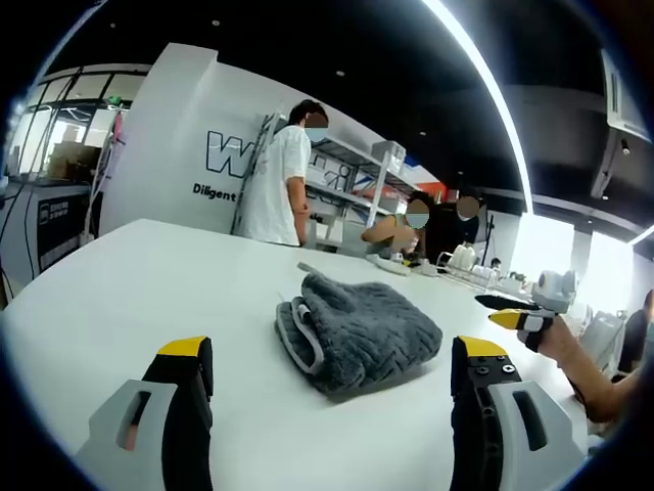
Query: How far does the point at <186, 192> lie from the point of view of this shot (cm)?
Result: 195.9 cm from the camera.
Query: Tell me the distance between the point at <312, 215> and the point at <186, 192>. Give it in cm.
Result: Straight line: 167.2 cm.
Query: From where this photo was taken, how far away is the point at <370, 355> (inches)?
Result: It's roughly 7.4 in from the lens.
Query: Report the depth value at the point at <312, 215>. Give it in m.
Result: 2.948 m.
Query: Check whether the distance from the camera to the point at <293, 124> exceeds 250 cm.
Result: no
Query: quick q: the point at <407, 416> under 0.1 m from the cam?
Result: no
